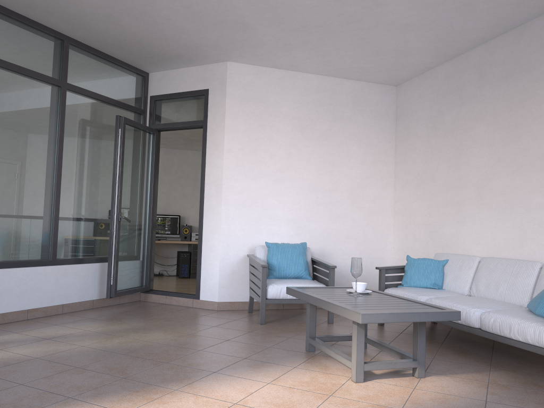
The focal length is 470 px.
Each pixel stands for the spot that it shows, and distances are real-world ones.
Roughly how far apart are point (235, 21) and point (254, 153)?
161cm

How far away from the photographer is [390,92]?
6.22 m

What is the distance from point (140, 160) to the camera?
5663mm

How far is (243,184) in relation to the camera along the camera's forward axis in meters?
5.54

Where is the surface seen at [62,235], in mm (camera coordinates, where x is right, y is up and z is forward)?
(-2192, -331, 4939)

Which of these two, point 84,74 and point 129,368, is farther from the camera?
point 84,74

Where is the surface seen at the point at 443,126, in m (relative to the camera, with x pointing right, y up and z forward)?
(1.93, 0.87, 5.29)

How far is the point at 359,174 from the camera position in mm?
6023

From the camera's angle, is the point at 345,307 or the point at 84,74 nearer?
the point at 345,307

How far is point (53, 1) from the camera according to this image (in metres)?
4.19

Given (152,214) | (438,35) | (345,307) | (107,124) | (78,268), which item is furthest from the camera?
(152,214)

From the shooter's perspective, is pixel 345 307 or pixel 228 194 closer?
pixel 345 307

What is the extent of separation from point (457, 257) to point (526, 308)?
987 mm

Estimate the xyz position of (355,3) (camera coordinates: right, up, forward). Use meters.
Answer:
(0.72, 1.71, 4.04)

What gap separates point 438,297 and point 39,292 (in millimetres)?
3772

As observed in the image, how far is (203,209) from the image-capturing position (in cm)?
555

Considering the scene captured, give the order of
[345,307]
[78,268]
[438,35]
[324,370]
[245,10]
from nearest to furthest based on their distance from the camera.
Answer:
1. [345,307]
2. [324,370]
3. [245,10]
4. [438,35]
5. [78,268]

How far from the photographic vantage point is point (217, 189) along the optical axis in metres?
5.49

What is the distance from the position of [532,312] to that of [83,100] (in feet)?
15.5

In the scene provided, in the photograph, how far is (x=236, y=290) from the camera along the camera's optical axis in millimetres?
5455

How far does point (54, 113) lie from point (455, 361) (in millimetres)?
4380

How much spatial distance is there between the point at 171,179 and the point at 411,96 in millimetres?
5751

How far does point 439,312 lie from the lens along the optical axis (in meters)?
2.91
